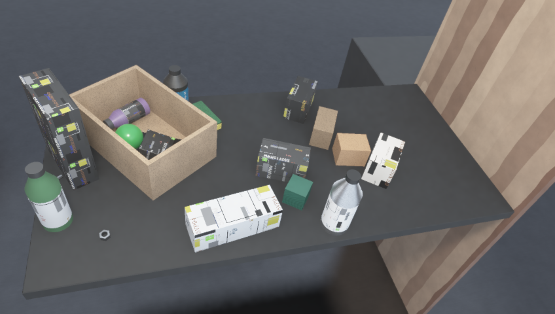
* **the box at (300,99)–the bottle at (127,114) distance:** 18 inches
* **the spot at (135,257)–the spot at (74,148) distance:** 10 inches
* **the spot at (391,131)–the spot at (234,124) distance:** 18 inches
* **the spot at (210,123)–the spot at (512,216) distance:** 32 inches
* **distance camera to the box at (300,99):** 45 inches
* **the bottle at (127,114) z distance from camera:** 41 inches
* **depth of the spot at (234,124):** 45 inches
